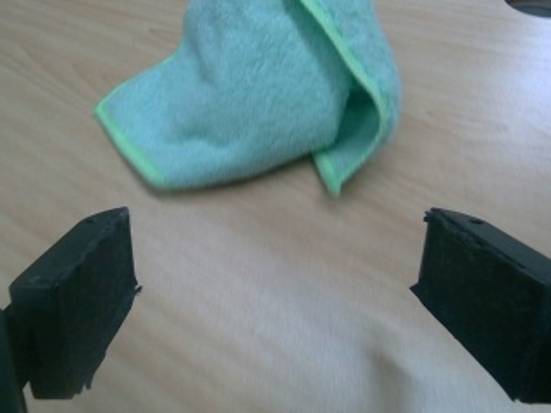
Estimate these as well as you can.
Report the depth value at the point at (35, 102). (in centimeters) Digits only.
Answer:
21.9
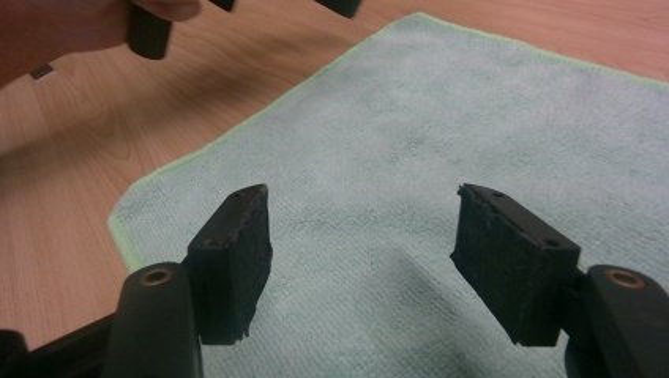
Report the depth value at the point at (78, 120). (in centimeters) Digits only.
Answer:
28.2
